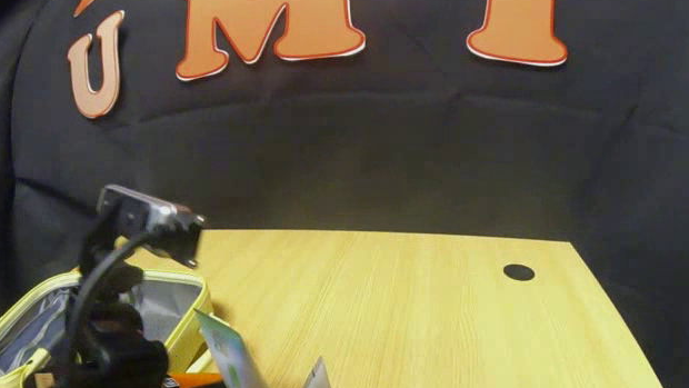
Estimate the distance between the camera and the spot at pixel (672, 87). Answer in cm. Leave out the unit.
37.3
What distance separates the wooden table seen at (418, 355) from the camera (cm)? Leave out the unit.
35.3
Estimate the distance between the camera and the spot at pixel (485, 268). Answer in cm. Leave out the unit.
51.1
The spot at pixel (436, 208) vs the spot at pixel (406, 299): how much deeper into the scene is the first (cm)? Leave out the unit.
14.7
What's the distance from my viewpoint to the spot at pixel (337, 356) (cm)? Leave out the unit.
36.8
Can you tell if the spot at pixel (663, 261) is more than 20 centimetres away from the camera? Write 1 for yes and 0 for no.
1
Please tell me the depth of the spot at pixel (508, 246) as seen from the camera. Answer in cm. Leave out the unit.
57.0
